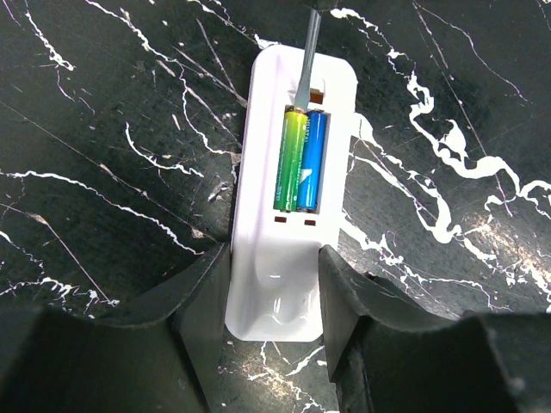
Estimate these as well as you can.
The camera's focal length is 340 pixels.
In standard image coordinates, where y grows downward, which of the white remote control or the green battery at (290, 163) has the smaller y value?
the white remote control
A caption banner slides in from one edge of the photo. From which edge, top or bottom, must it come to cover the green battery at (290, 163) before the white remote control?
bottom
